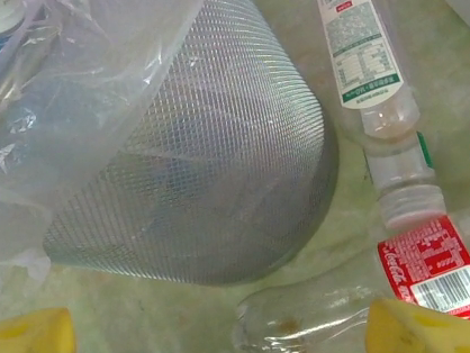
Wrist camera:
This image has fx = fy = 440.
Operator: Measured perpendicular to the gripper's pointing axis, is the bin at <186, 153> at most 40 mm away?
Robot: yes
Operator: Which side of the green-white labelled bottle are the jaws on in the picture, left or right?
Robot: left
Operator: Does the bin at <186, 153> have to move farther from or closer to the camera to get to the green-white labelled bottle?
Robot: farther
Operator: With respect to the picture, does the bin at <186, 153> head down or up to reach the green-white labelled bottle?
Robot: up
